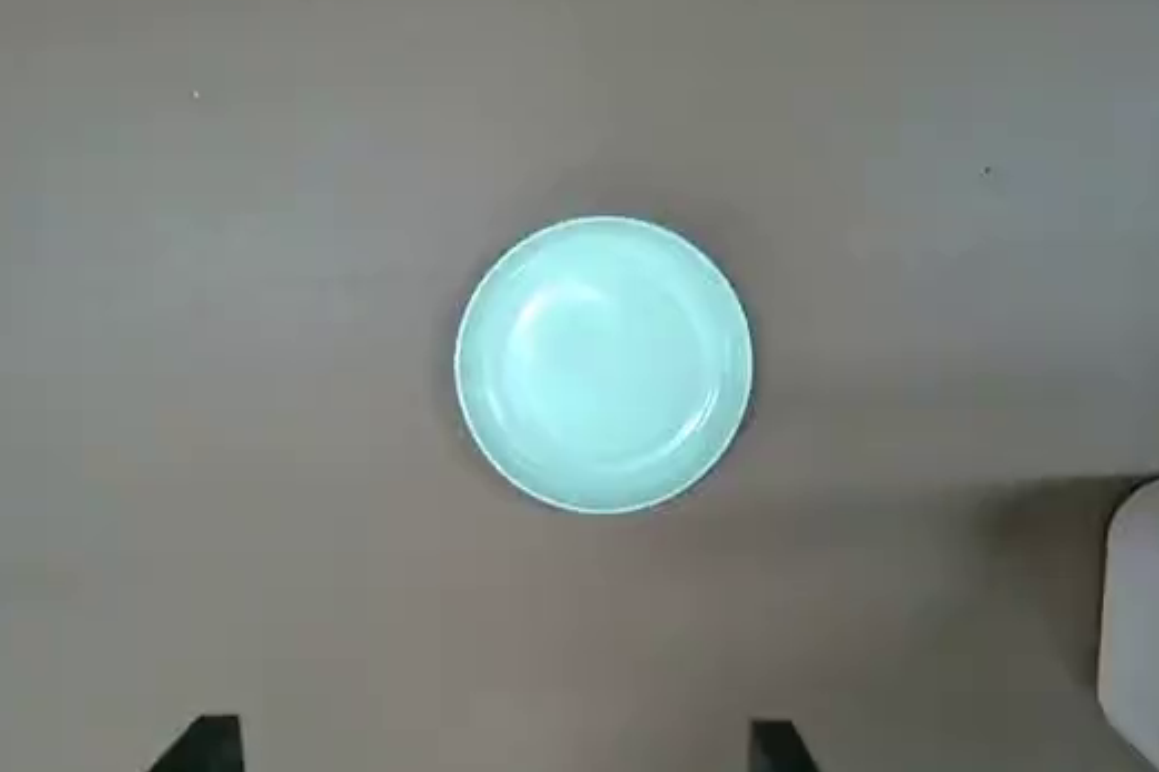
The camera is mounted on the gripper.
- Across, is the green plate bigger than 0.3 m? (Y/N)
= N
- Give me the depth of the green plate. I need it in m. A rough figure will do. Digits only.
= 0.59
